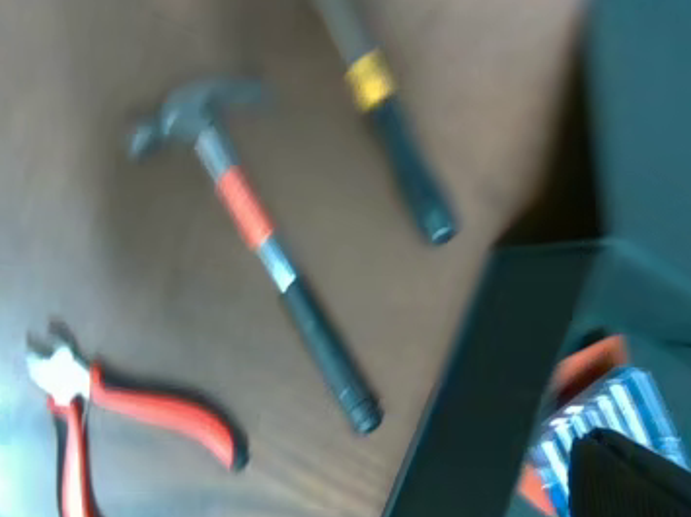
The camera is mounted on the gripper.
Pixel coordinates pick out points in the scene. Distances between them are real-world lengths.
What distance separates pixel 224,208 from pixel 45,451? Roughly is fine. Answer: 0.13 m
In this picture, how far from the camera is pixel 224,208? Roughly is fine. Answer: 0.29 m
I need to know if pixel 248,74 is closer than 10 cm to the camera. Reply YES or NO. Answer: NO
